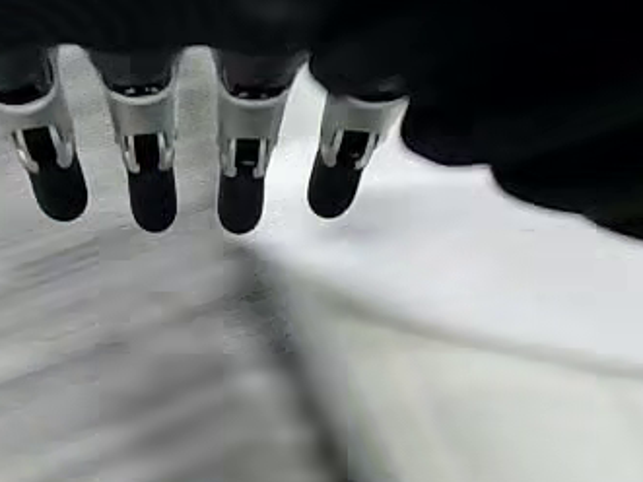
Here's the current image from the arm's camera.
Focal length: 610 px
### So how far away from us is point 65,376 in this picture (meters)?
0.571

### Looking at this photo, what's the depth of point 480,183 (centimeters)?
23.9

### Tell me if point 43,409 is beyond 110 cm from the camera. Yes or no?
no

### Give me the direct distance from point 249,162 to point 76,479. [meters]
0.469

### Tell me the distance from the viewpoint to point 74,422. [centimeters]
55.2

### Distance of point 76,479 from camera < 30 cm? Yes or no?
no

